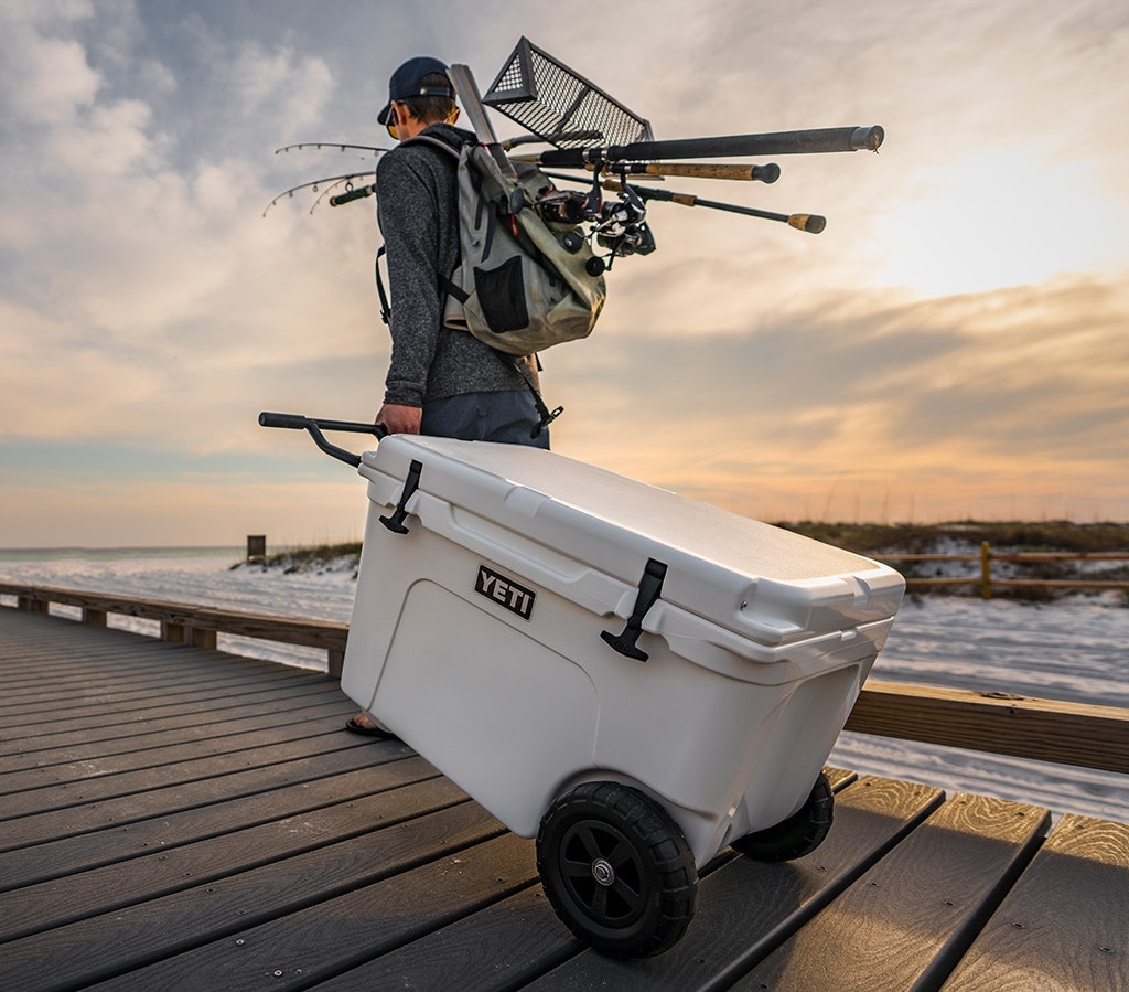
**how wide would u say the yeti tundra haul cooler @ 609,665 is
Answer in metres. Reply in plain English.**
Measured across, the yeti tundra haul cooler @ 609,665 comes to 0.59 m.

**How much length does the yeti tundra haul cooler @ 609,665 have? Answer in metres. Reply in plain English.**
From one end to the other, the yeti tundra haul cooler @ 609,665 is roughly 0.86 m.

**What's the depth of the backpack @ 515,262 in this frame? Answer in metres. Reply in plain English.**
The camera depth at the backpack @ 515,262 is 2.35 m.

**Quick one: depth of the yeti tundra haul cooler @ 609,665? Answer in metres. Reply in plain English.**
In camera coordinates, the yeti tundra haul cooler @ 609,665 has a depth of 1.73 m.

